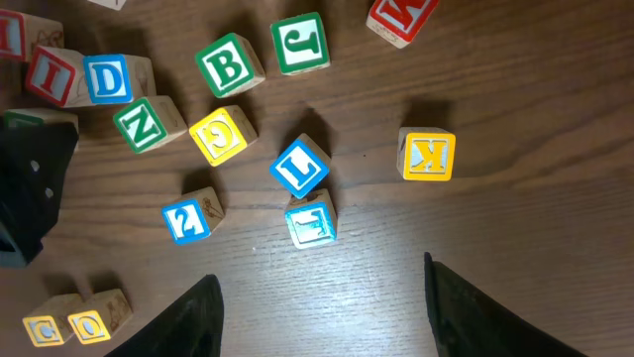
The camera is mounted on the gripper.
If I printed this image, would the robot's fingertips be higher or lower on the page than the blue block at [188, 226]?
The robot's fingertips are lower in the image.
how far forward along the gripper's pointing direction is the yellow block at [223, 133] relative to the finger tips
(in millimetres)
About 131 millimetres, forward only.
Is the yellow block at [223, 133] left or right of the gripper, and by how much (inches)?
Roughly 2.4 inches to the left.
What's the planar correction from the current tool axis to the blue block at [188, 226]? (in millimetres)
Go 91 millimetres to the left and 57 millimetres down.
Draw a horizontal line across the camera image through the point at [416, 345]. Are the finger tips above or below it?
In the camera image, the finger tips are above the point at [416, 345].
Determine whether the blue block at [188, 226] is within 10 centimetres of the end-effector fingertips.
No
